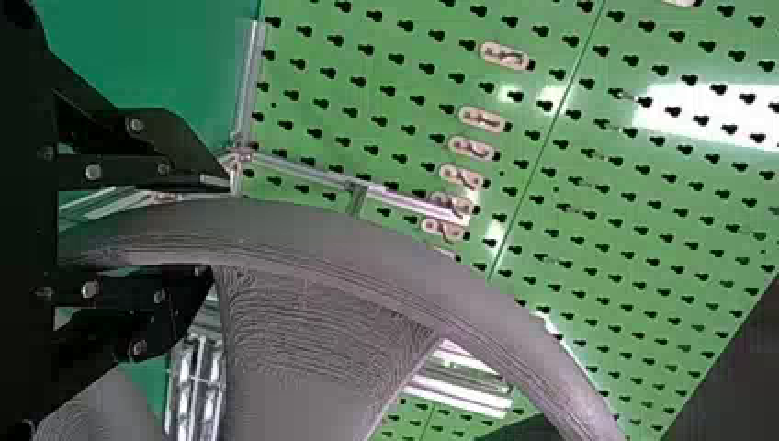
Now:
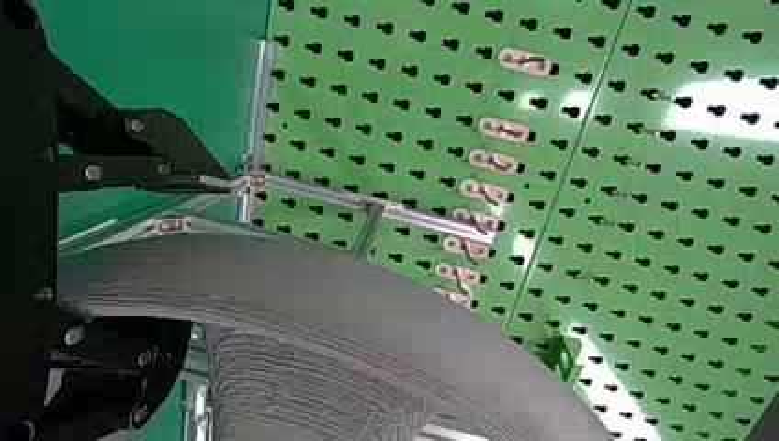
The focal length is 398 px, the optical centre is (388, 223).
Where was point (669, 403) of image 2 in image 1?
[620, 376]
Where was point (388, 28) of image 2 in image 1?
[377, 16]
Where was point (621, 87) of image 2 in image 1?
[591, 85]
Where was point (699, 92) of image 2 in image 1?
[658, 94]
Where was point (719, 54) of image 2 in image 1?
[677, 60]
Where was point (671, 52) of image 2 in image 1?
[636, 55]
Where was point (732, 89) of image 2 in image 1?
[687, 92]
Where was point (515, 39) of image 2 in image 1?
[496, 34]
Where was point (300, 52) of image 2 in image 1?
[291, 34]
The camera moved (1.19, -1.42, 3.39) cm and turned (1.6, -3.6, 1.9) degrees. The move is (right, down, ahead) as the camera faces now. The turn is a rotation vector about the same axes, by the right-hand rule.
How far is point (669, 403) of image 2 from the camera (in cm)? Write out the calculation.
In image 1: (620, 376)
Lens distortion: small
With the camera's turn undone = (620, 376) rotated by (-1.6, 3.6, -1.9) degrees = (663, 387)
Parallax in y = 387 − 403 = -16 px
Pixels from centre = 387 − 223 = 164 px
Depth = (focal length × move down − pixels from centre × move ahead) / parallax = (398 × (-1.42) − 164 × 3.39) / (-16) = (-565.16 − 555.96) / (-16) = -1121.12 / (-16) = 70.1 cm
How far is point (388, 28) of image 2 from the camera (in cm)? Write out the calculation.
In image 1: (377, 16)
Lens distortion: small
With the camera's turn undone = (377, 16) rotated by (-1.6, 3.6, -1.9) degrees = (395, 30)
Parallax in x = 395 − 388 = 7 px, too small to triangulate
Estimated depth ≈ 59.9 cm
